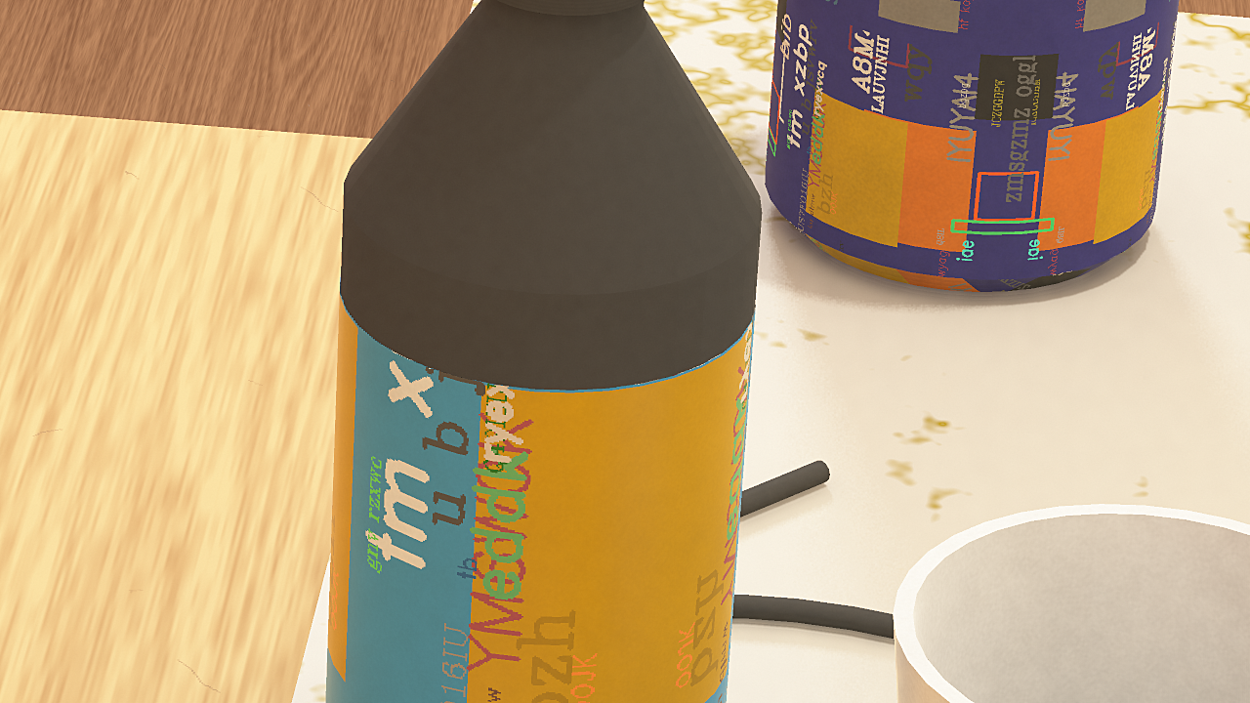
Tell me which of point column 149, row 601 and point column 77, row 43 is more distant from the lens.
point column 77, row 43
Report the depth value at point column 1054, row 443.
roughly 1090 mm
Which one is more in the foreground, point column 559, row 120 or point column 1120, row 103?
point column 559, row 120
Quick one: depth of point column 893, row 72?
roughly 1121 mm
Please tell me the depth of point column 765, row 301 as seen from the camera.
roughly 1137 mm
